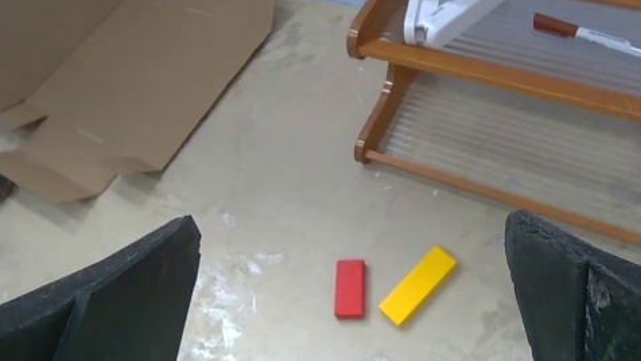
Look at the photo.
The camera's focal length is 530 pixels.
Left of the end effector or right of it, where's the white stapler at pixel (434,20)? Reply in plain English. In this image, the white stapler at pixel (434,20) sits on the gripper's right.
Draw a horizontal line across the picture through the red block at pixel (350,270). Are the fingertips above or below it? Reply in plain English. The fingertips appear above the red block at pixel (350,270) in the picture.
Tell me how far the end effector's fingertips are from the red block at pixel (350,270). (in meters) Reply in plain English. The separation between the fingertips and the red block at pixel (350,270) measures 0.409 m.
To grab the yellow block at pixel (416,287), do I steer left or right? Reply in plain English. To reach the yellow block at pixel (416,287), the hand has to go right.
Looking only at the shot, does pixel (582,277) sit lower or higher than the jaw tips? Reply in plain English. Pixel (582,277) is lower in the shot.
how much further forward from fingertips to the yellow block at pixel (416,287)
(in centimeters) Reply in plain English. Measured along the approach axis, the fingertips are short of the yellow block at pixel (416,287) by 15.1 cm.
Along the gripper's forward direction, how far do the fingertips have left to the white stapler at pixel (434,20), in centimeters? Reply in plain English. In the pointing direction, the distance still to close between the jaws and the white stapler at pixel (434,20) is 31.6 cm.
